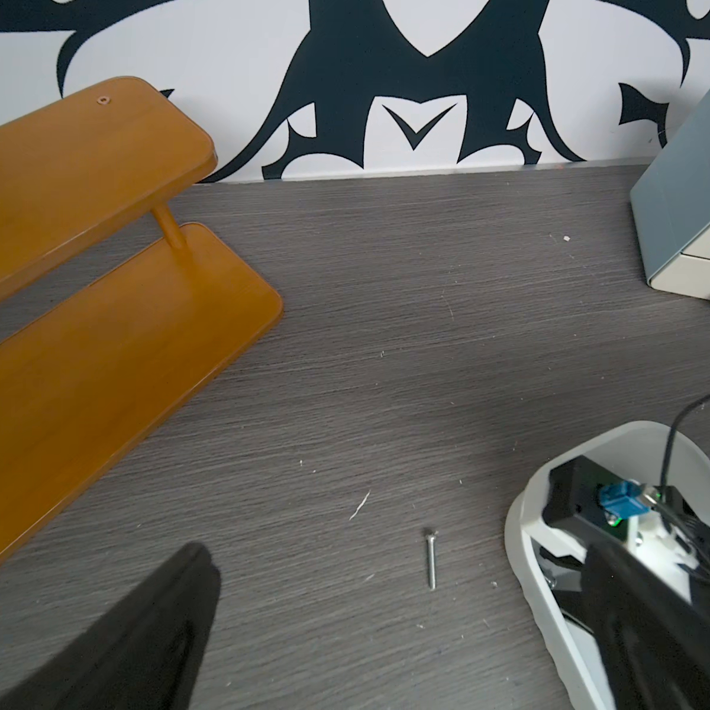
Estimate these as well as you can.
Operator check: the screw seen at [431, 533] left or right of TCP? Tell me briefly.
Right, no doubt.
